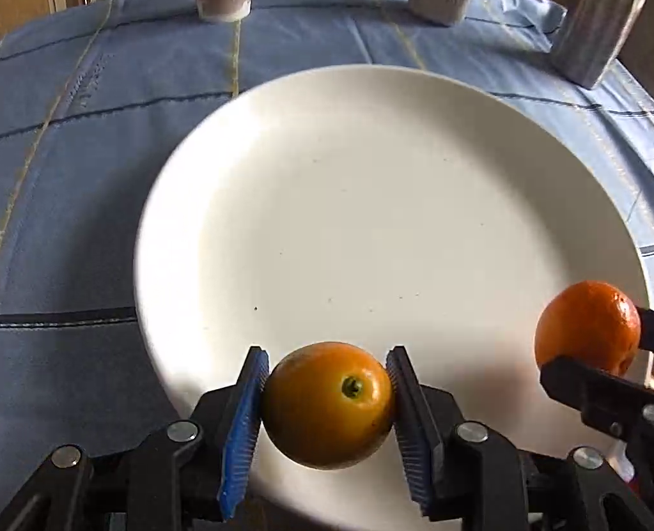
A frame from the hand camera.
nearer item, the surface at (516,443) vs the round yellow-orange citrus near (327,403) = The round yellow-orange citrus near (327,403).
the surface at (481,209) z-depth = 0.212 m.
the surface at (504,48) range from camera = 0.345 m.
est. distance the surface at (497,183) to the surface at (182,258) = 0.185 m.
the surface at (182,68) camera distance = 0.273 m.
